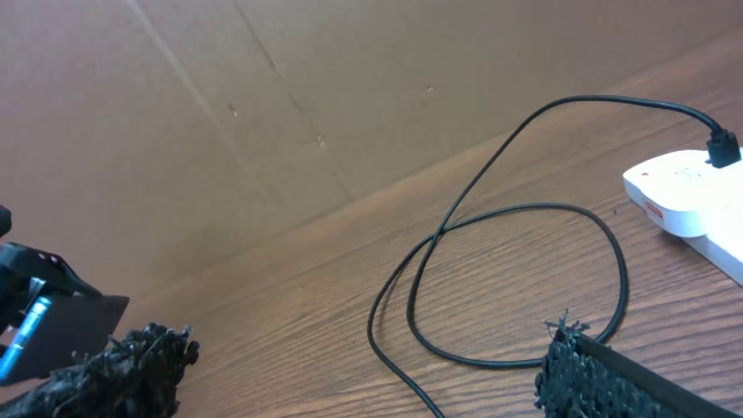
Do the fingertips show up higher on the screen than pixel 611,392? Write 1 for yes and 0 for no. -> 1.
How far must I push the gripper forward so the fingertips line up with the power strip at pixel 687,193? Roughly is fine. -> 16 centimetres.
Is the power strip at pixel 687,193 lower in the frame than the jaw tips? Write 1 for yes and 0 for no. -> 0.
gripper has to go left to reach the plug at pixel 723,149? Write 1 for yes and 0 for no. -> 0
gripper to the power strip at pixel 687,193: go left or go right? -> Right.
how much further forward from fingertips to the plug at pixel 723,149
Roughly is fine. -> 16 centimetres.
